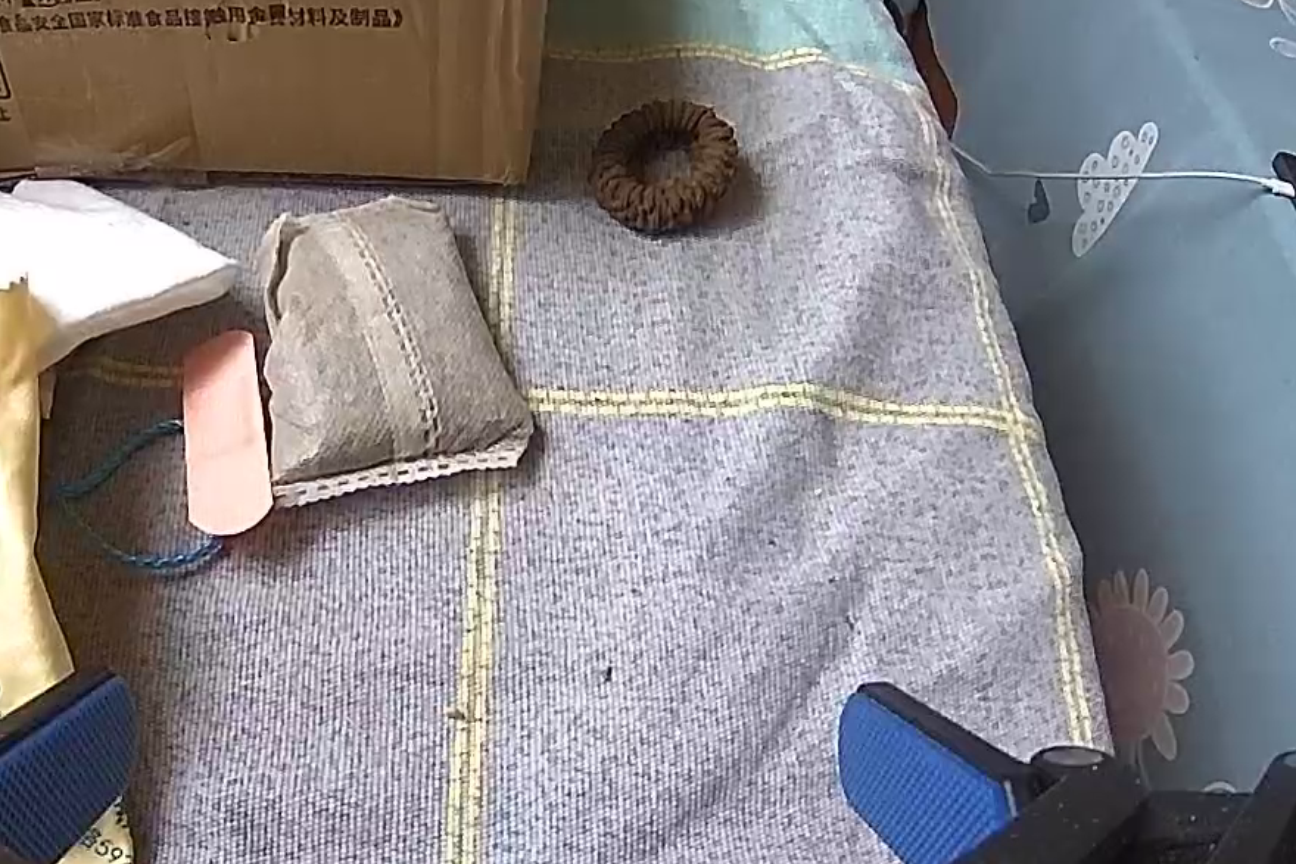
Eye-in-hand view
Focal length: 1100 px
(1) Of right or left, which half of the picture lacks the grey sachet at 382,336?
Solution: right
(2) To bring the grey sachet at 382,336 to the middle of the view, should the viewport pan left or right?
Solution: left
